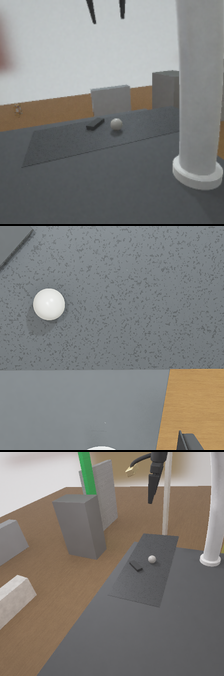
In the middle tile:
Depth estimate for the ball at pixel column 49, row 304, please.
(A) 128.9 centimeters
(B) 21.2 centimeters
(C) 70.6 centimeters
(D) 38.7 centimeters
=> (D)
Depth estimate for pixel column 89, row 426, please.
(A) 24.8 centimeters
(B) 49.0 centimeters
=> (B)
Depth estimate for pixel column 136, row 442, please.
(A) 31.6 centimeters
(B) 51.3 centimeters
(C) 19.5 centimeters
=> (B)
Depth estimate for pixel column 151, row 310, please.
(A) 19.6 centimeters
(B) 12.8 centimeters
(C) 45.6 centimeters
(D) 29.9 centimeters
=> (C)
